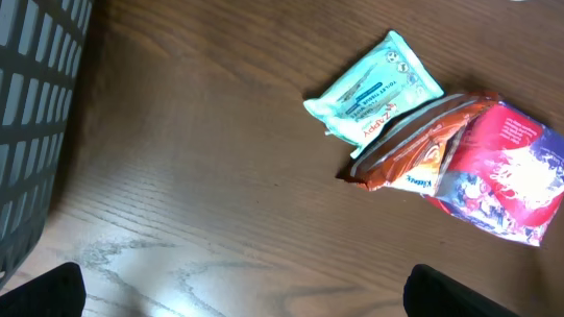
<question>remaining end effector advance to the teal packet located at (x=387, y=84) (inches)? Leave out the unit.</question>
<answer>10.9</answer>
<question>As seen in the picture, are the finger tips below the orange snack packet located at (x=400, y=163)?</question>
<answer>Yes.</answer>
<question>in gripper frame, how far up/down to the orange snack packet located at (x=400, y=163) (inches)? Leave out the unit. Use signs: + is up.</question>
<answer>-3.0</answer>
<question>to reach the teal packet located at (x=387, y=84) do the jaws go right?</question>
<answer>Yes.</answer>
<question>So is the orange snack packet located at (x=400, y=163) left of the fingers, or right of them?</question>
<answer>right</answer>
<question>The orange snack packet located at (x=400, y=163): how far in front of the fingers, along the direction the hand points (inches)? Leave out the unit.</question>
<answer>9.1</answer>
